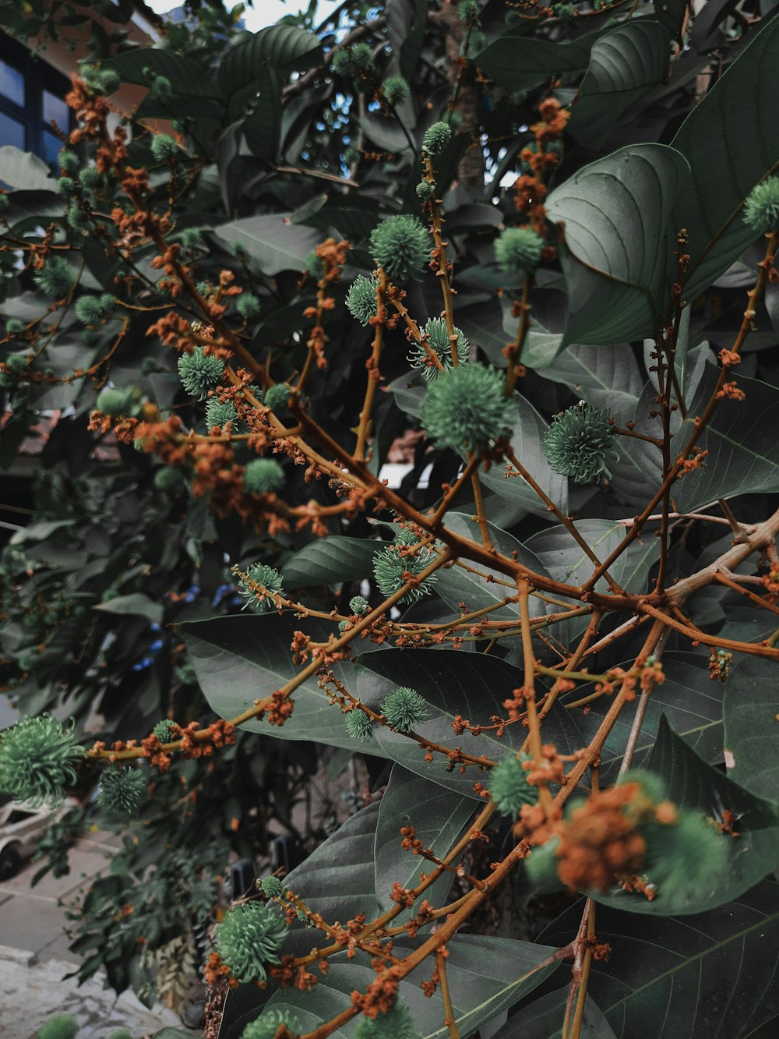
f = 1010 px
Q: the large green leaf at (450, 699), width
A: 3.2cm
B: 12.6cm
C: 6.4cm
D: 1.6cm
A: C
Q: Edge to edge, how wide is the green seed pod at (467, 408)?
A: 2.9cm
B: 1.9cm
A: A
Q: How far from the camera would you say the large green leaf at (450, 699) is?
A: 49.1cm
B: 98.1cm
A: A
